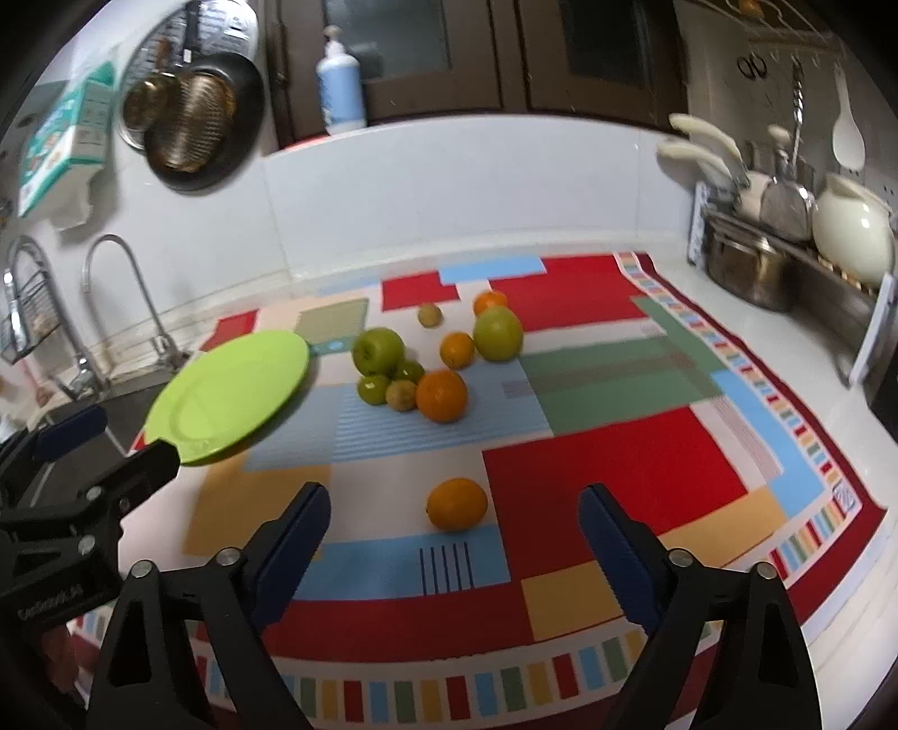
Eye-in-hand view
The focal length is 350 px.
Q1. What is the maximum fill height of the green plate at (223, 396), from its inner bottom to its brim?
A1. 14 mm

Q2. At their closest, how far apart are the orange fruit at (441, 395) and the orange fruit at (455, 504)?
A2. 68 mm

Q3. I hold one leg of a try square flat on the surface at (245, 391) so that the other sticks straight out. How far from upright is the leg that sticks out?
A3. 1°

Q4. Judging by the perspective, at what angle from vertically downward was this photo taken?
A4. 55°

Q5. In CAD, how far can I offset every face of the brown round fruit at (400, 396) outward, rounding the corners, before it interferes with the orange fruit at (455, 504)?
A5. 95 mm

